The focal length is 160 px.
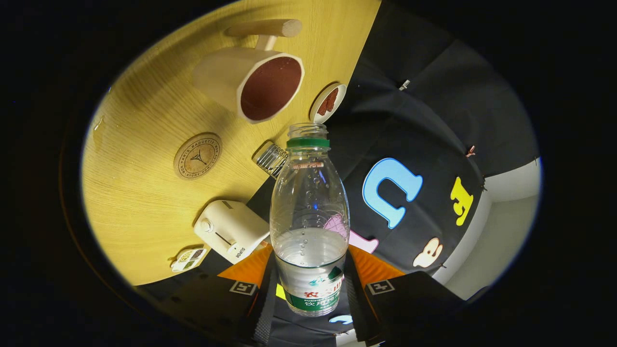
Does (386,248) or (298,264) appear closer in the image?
(298,264)

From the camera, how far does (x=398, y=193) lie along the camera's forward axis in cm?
69.3

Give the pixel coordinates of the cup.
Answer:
[255, 84]

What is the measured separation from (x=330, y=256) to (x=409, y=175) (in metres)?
0.795

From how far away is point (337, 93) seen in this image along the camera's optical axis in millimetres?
514

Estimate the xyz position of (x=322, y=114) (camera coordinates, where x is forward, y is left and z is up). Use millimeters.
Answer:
(559, -37, 285)

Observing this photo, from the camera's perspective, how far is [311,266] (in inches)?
3.66

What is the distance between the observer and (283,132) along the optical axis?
0.439 m

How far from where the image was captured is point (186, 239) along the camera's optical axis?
303 mm

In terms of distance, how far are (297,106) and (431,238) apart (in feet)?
3.332

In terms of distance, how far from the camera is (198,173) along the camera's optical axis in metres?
0.231

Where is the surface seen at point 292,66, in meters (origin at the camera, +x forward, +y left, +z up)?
(0.104, 0.018, 0.115)

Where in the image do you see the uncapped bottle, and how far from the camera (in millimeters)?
(309, 212), 97 millimeters

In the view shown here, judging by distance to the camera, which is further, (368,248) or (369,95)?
(369,95)

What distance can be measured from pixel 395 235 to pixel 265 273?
76.1 centimetres

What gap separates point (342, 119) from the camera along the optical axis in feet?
2.437

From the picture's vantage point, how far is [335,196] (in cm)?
10.2

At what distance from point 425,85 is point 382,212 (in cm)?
88.4

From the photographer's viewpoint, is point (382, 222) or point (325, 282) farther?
point (382, 222)
